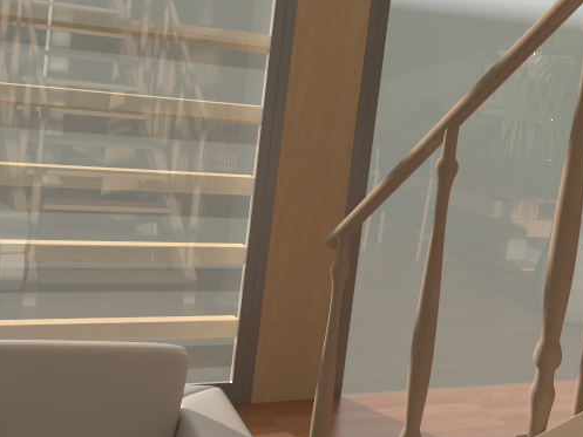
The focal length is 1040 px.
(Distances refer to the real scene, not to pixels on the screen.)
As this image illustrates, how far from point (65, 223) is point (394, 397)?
1.80m

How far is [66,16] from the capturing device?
157 inches

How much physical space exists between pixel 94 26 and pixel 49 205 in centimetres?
72

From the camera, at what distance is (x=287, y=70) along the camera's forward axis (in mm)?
4432

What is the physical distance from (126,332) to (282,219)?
0.81 metres

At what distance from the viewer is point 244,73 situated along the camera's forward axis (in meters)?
4.35

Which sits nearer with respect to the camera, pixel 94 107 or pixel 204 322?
pixel 94 107

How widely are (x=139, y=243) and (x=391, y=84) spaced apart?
1.34 metres

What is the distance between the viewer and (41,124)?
403 cm

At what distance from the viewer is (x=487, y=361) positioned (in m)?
5.25

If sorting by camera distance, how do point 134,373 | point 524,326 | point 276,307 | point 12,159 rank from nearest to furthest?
point 134,373 < point 12,159 < point 276,307 < point 524,326

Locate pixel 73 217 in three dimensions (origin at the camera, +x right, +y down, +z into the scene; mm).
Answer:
(-856, -7, 4159)

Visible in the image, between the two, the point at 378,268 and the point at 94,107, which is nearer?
the point at 94,107

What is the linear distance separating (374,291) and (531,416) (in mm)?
2849

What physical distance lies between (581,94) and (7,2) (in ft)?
8.50

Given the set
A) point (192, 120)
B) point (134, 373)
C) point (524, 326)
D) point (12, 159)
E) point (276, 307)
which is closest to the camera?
point (134, 373)

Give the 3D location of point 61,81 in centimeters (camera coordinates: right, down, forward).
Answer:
(-88, -53, 403)

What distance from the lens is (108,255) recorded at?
14.0 feet

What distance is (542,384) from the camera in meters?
2.00

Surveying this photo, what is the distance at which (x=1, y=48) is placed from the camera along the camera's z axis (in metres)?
3.91

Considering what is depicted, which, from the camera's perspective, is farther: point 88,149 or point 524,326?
point 524,326

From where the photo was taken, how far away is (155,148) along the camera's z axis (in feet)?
13.9

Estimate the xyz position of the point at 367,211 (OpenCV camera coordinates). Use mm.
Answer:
(193, -18, 2616)
